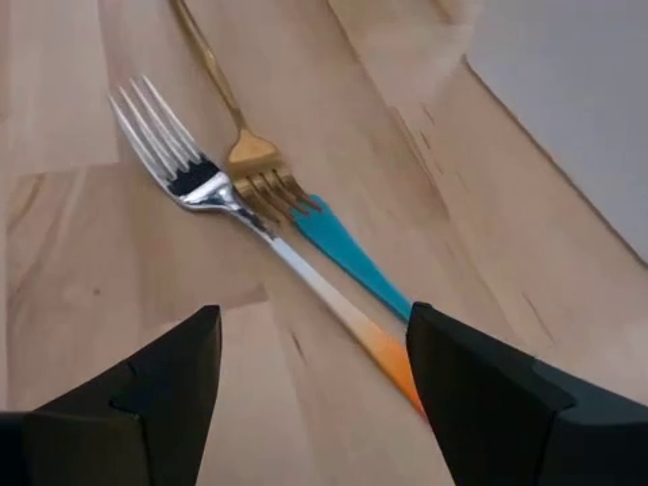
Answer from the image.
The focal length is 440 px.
**Is the gold handle located at (189, 24) closer to the image's left edge than to its right edge?**
yes

**With pixel rows counted downward from the top edge, which has the smaller row number, the gold handle located at (189, 24) or the gold fork located at (270, 189)?**
the gold handle

